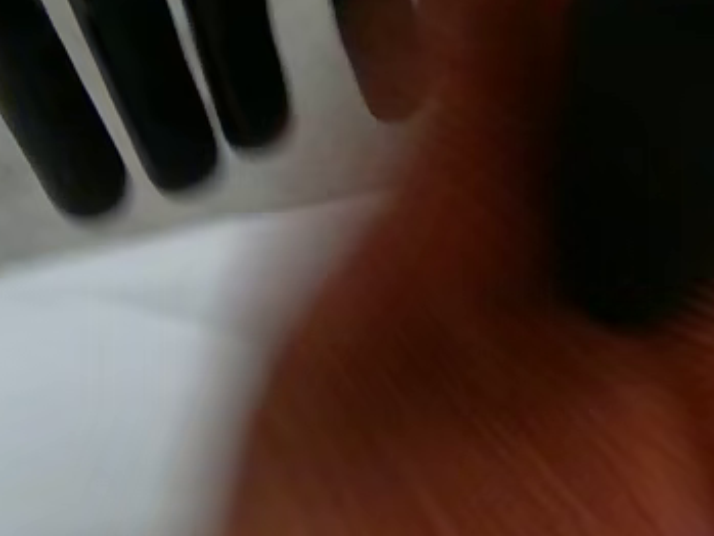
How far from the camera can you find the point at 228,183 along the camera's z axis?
759 millimetres

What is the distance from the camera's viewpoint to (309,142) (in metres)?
0.831

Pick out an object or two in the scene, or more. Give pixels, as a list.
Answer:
- towel (489,532)

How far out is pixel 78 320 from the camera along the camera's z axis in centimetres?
43.3

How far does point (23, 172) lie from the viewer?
0.610 meters

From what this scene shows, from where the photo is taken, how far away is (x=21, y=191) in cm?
61.0

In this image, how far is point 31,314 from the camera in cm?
44.5

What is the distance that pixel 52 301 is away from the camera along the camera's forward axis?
47.5 centimetres

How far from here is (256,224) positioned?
0.696m
